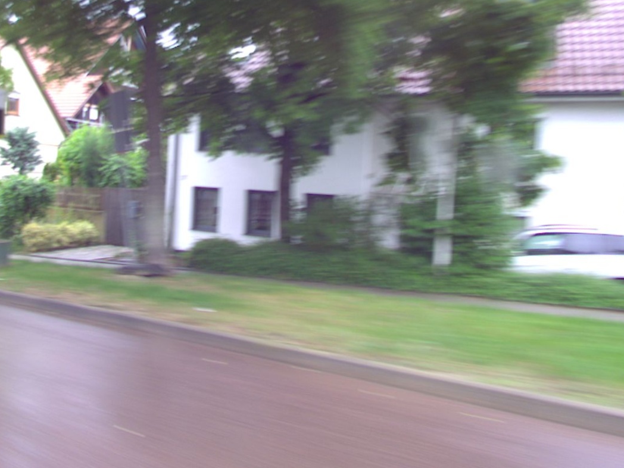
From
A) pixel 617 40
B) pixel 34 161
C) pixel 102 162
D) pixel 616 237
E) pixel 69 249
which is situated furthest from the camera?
pixel 34 161

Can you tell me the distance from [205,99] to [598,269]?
9.27 m

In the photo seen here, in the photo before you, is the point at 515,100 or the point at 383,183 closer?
the point at 515,100

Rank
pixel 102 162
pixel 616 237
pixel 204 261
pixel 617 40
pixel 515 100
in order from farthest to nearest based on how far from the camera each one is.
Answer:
pixel 102 162 > pixel 617 40 > pixel 204 261 > pixel 616 237 > pixel 515 100

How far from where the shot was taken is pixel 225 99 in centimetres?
1292

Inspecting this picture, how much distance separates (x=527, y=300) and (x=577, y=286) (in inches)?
30.8

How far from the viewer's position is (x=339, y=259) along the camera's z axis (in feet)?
40.7

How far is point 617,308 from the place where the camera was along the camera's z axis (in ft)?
32.7

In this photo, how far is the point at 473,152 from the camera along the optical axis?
13679mm

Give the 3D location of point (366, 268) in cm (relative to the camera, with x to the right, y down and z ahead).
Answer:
(102, 65, 1199)

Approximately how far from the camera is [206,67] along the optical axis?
1274 cm

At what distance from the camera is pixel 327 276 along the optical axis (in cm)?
1237

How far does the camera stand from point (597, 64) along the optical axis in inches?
626

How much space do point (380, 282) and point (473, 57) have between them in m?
4.35

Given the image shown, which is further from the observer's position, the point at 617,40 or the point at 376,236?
the point at 617,40

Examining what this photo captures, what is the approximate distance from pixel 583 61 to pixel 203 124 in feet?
32.3

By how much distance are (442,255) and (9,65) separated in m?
13.0

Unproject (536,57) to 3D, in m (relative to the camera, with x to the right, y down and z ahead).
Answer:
(3.61, -2.82, 10.25)

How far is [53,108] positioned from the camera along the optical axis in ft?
94.7

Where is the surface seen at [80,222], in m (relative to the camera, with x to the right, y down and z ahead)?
(-8.30, -0.38, 20.36)

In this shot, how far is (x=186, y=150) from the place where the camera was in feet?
62.4

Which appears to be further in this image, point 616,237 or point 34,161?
point 34,161

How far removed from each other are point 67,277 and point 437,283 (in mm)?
6504
